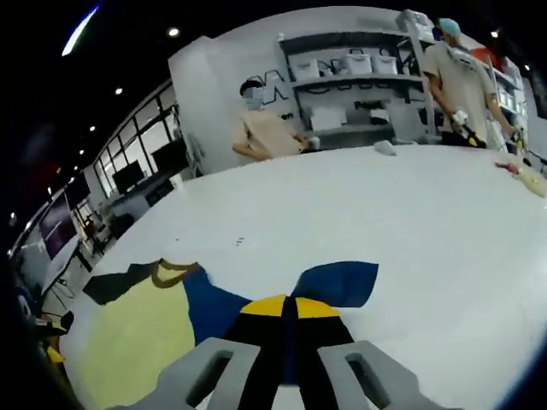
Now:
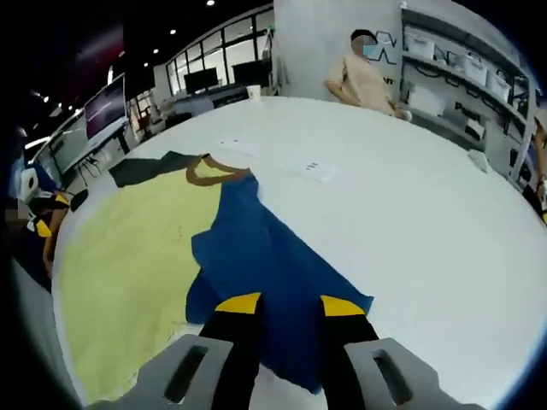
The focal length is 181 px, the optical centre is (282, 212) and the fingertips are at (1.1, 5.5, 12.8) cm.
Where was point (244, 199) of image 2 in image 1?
[202, 290]
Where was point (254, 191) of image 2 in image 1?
[207, 280]
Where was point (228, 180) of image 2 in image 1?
[186, 277]
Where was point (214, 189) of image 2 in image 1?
[178, 287]
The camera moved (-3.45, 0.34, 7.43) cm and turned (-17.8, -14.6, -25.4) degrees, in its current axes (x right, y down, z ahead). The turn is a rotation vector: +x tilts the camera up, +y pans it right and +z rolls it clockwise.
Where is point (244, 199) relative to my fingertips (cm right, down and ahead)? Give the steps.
Same point in image 1: (202, 290)
Lens distortion: too large to triangulate
Estimated depth ≈ 25.1 cm
Right of the camera = (x − centre x) × depth ÷ focal length = (244 − 282) × 25.1 ÷ 181 = -5.3 cm
Down from the camera = (y − centre y) × depth ÷ focal length = (199 − 212) × 25.1 ÷ 181 = -1.8 cm
Offset = (right, down, depth) − fingertips = (-5.3, -1.8, 25.1) − (1.1, 5.5, 12.8) = (-6.4, -7.3, 12.3) cm
Between the fingers? no
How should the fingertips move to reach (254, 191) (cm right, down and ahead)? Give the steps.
Same point in image 1: (207, 280)
Lens distortion: too large to triangulate
Estimated depth ≈ 26.2 cm
Right of the camera ≈ -4.2 cm
Down from the camera ≈ -3.1 cm
Offset = (right, down, depth) − fingertips = (-4.2, -3.1, 26.2) − (1.1, 5.5, 12.8) = (-5.3, -8.6, 13.4) cm
Between the fingers? no
